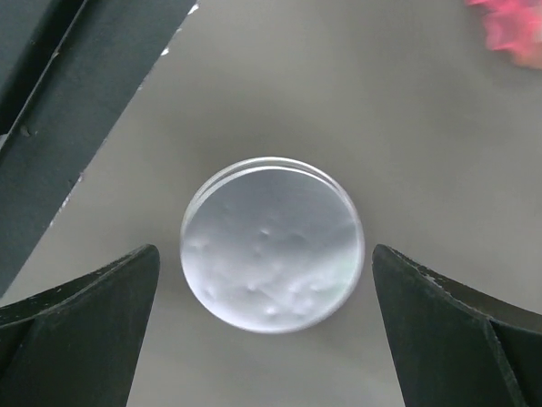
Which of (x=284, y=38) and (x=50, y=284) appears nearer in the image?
(x=284, y=38)

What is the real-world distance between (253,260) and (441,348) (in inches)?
3.51

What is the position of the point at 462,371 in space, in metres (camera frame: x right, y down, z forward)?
(0.044, 0.038, 0.079)

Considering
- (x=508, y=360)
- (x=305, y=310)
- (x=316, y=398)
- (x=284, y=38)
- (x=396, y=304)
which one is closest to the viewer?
(x=508, y=360)

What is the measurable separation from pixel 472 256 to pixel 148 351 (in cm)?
17.4

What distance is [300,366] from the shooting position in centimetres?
19.2

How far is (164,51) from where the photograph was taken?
0.144 m

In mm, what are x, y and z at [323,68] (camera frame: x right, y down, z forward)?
(22, -56, 149)

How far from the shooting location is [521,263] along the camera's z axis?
18.1 centimetres

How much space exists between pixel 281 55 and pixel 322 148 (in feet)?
0.139

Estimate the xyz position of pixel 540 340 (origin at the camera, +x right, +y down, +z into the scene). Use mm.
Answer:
(45, 23, 58)

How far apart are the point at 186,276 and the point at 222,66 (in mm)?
92

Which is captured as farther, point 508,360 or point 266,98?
point 266,98

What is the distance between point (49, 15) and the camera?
0.139 m

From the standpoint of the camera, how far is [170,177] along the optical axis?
0.158 m

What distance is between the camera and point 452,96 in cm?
15.5

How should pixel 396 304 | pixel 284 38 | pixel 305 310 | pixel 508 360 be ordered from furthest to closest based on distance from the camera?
pixel 305 310
pixel 284 38
pixel 396 304
pixel 508 360

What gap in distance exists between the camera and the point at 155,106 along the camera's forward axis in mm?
149

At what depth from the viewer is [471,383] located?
76mm

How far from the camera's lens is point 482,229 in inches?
6.87

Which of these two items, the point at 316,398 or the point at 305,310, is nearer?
the point at 305,310

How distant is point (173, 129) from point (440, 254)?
0.464 feet

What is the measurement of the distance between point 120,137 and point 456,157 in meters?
0.151
